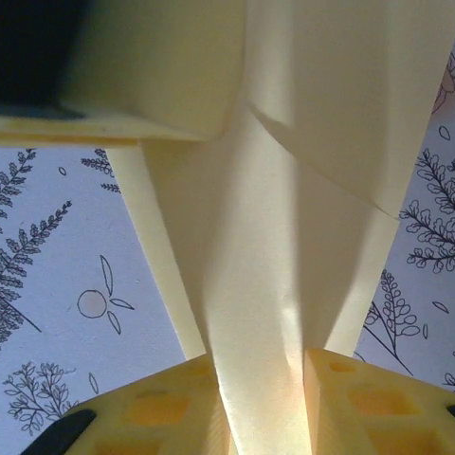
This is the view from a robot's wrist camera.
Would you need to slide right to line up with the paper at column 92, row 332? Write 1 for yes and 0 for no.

0

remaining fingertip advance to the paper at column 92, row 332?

12 millimetres

